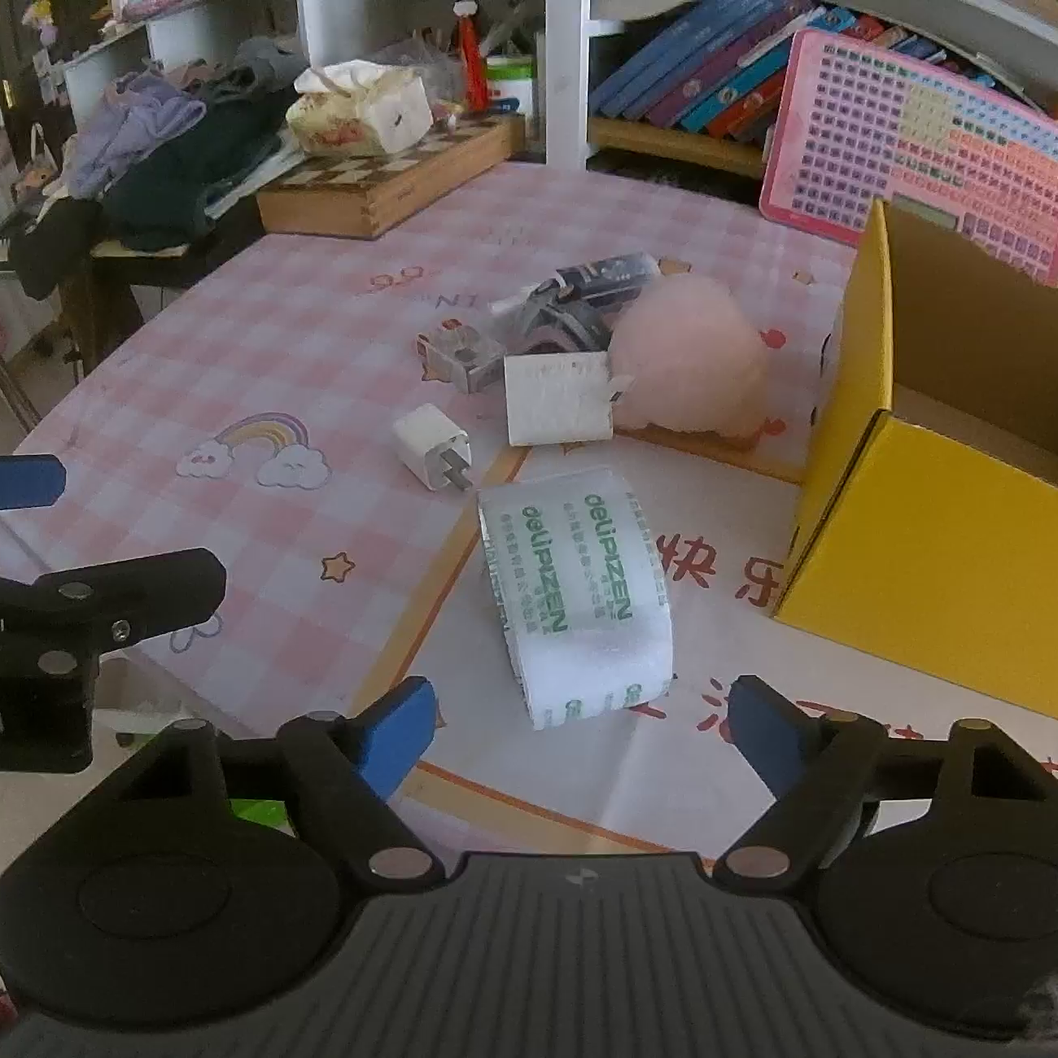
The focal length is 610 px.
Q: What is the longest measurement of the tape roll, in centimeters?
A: 7.3 centimeters
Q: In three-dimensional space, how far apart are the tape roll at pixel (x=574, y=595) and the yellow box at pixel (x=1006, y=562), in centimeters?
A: 14.4 centimeters
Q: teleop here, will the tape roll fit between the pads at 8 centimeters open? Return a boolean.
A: true
